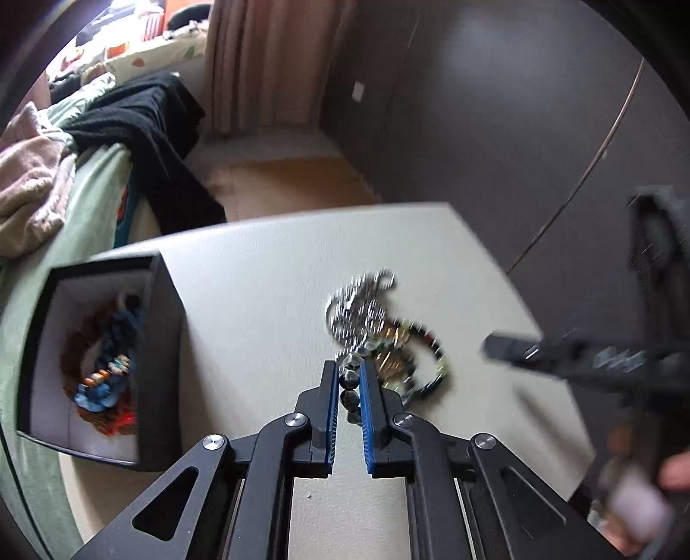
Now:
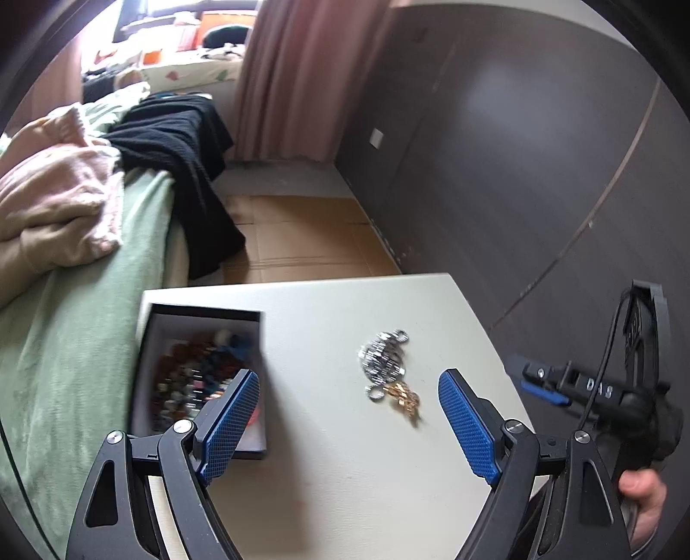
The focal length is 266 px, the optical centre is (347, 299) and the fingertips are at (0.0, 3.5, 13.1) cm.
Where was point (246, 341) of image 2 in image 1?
[142, 301]
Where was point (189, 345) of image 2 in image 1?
[94, 315]
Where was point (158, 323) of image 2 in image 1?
[64, 293]
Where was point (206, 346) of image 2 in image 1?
[109, 315]
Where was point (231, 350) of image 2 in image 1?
[129, 316]
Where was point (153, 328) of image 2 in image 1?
[56, 299]
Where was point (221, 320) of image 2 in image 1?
[118, 274]
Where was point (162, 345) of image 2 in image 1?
[74, 320]
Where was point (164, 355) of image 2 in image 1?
[76, 332]
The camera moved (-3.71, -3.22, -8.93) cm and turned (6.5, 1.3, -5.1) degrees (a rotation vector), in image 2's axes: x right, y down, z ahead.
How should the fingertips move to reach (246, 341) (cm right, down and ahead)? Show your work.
Match in image 1: (142, 301)
Lens distortion: too large to triangulate
Estimated depth: about 21.5 cm
Right of the camera: about -8.6 cm
Down from the camera: about 3.6 cm
From the fingertips = (right, down, depth) - fingertips = (-8.6, 3.6, 21.5) - (0.0, 3.5, 13.1) = (-8.6, 0.1, 8.4) cm
Between the fingers? no
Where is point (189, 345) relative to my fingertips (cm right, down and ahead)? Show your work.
Match in image 1: (94, 315)
Lens distortion: too large to triangulate
Estimated depth: about 20.8 cm
Right of the camera: about -14.3 cm
Down from the camera: about 4.1 cm
From the fingertips = (right, down, depth) - fingertips = (-14.3, 4.1, 20.8) - (0.0, 3.5, 13.1) = (-14.3, 0.6, 7.7) cm
Between the fingers? no
